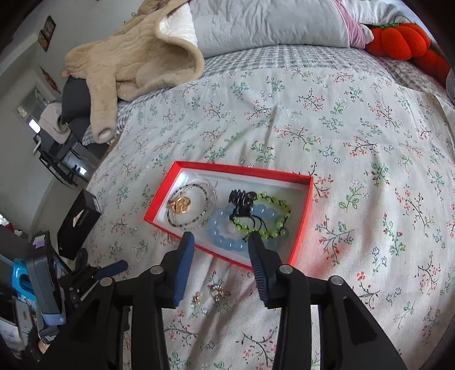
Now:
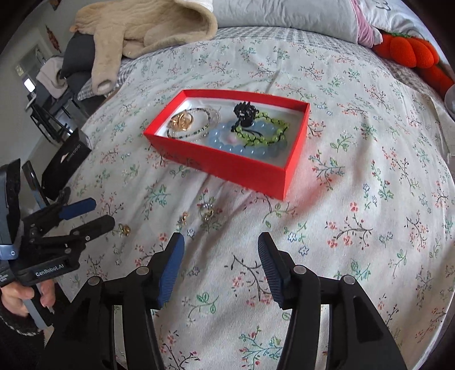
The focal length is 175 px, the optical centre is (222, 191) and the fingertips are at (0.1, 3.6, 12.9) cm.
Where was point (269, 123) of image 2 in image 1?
[269, 207]
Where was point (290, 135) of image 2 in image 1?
[293, 223]
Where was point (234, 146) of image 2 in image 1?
[234, 240]
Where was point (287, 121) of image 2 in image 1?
[290, 201]
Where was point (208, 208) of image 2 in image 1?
[218, 290]
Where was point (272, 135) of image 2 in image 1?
[273, 223]
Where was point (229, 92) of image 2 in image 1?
[223, 166]
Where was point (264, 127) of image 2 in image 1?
[264, 212]
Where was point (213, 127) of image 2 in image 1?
[211, 211]
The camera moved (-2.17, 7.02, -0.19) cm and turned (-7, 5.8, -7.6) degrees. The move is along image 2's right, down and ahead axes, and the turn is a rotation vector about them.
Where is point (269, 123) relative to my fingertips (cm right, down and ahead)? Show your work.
Match in image 1: (269, 207)
Lens distortion: too large to triangulate
Depth by eye ≈ 16.7 cm
Right of the camera ≈ 4.9 cm
Down from the camera ≈ -7.1 cm
Offset = (right, down, depth) − fingertips = (4.9, -7.1, 16.7) − (0.1, 3.6, 12.9) = (4.8, -10.7, 3.8) cm
Between the fingers? no
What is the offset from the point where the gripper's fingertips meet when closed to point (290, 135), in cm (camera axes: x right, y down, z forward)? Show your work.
Match in image 1: (293, 223)
Lens distortion: too large to triangulate
Depth by eye ≈ 15.3 cm
Right of the camera ≈ 6.5 cm
Down from the camera ≈ -5.4 cm
Offset = (right, down, depth) − fingertips = (6.5, -5.4, 15.3) − (0.1, 3.6, 12.9) = (6.4, -9.0, 2.4) cm
Between the fingers? no
